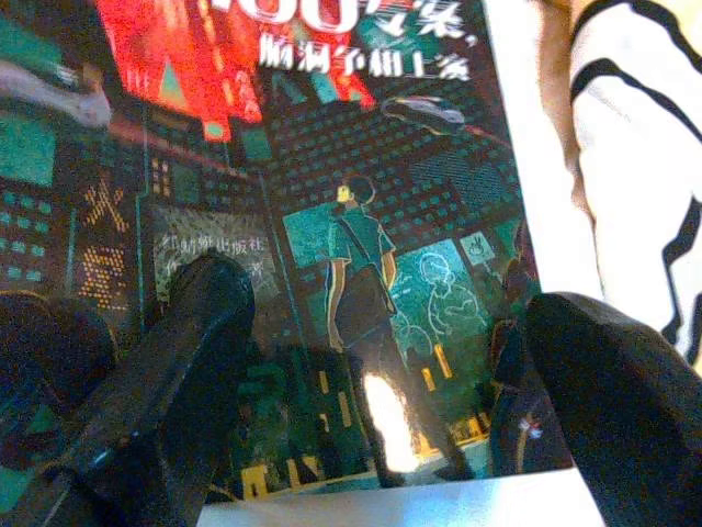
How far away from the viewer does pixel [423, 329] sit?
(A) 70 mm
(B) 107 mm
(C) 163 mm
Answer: (B)
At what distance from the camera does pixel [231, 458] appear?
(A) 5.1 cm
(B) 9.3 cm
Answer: (B)
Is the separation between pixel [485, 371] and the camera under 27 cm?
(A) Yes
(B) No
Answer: (A)
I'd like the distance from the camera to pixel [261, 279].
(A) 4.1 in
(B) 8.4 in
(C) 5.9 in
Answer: (A)
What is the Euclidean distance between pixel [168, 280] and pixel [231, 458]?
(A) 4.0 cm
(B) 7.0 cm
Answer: (A)
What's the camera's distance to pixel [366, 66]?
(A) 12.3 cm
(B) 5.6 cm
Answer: (A)
